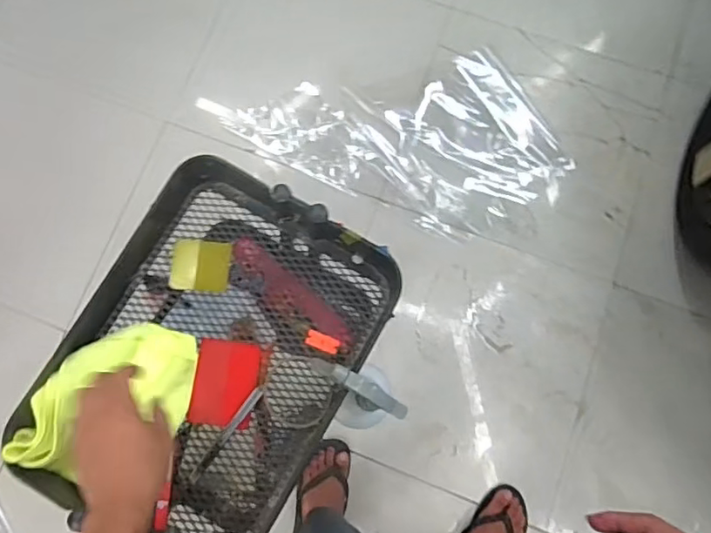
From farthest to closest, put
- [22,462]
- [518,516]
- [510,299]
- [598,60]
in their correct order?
[598,60] → [510,299] → [518,516] → [22,462]

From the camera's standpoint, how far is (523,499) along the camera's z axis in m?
1.36

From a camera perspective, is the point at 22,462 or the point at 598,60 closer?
the point at 22,462

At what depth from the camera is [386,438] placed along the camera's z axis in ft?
4.52

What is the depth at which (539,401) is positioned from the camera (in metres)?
1.45

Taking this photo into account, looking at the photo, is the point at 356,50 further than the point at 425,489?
Yes

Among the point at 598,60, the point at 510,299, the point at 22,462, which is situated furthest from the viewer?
the point at 598,60

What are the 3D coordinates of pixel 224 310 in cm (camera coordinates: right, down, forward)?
(-20.8, 7.0, 90.5)

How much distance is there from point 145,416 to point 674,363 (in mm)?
1288

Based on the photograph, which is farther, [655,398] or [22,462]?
[655,398]

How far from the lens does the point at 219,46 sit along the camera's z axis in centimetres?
158.5

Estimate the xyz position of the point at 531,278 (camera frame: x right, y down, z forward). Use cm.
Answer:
(42.4, 2.8, 149.6)

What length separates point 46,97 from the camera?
1476mm

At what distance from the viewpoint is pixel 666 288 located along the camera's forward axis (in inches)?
58.56

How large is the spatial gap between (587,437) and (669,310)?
354 mm

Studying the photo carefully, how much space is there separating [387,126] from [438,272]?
39.8 cm

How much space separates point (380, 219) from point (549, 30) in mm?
713

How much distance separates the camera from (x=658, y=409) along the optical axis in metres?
1.43

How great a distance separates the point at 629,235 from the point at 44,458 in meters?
1.39

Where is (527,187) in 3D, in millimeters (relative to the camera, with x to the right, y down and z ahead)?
(429, -201, 1546)

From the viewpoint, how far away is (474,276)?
149.3 cm

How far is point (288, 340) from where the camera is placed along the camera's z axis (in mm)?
913

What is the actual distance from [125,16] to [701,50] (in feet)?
5.04
